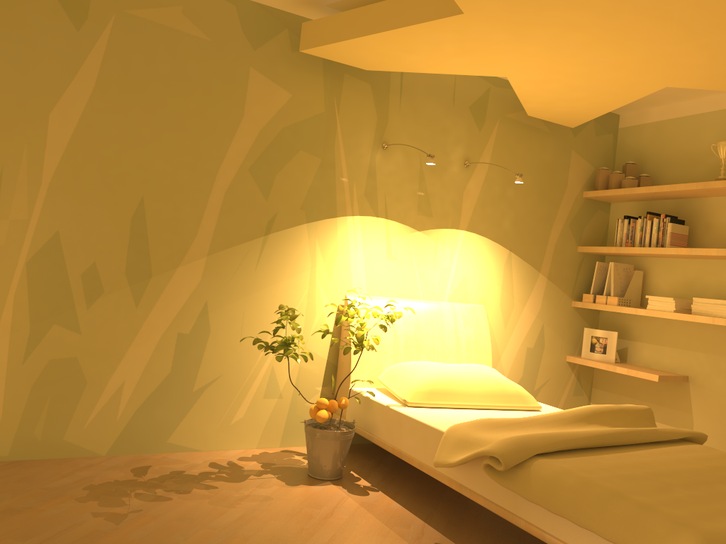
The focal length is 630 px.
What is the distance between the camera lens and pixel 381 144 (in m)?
3.75

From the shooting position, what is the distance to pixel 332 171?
11.8ft

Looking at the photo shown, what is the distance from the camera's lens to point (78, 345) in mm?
3004

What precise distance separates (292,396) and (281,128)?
1.49m

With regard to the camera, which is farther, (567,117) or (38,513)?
(567,117)

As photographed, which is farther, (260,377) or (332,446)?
(260,377)

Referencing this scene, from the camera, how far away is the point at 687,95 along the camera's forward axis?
4137 mm

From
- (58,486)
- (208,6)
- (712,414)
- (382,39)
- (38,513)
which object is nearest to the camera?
(38,513)

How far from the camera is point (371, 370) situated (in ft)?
11.7

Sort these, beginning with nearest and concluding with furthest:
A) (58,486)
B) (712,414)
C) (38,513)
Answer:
(38,513) → (58,486) → (712,414)

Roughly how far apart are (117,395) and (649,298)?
3231 millimetres

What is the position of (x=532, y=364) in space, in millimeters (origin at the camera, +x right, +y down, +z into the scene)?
(1187, 650, 4414)

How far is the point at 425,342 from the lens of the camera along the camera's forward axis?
377 centimetres

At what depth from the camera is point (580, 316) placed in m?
4.62

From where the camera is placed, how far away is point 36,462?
2.90 meters

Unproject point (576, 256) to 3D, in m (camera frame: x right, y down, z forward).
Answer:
(1.55, -0.11, 4.57)

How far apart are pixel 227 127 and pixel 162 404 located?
147 cm

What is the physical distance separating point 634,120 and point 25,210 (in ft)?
13.2

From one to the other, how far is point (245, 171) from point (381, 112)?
922mm

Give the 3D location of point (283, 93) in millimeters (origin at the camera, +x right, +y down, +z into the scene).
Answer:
(-436, -979, 3437)

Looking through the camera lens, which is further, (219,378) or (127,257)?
(219,378)

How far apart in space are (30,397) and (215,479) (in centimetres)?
94

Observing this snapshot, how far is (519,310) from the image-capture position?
433cm
